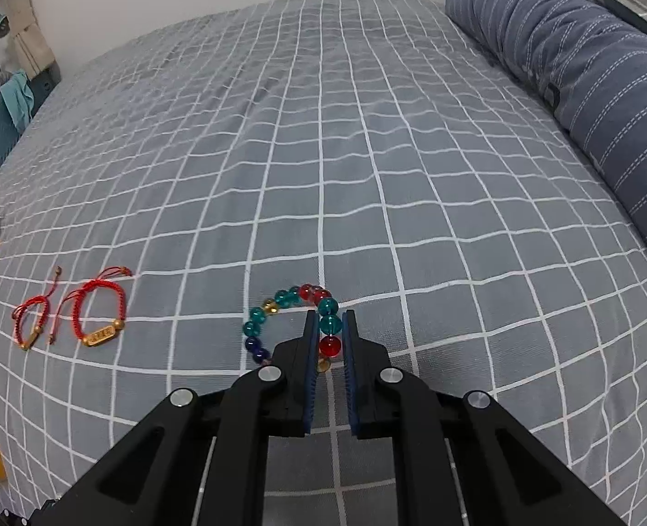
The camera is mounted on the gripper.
| depth to point (496,356) (inches) | 5.6 |
| direct distance point (496,356)–point (563,323) (inches) | 2.5 |
| true distance point (269,464) to point (217,349) (inches) | 3.0 |
| dist point (412,324) to point (286,59) (inches) | 19.5 |
